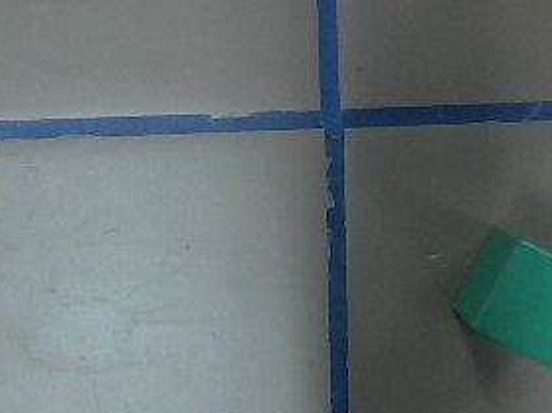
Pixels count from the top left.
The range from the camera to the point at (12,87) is 469 mm.
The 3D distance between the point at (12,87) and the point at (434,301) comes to 246 mm.
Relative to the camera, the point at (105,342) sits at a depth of 485 mm.
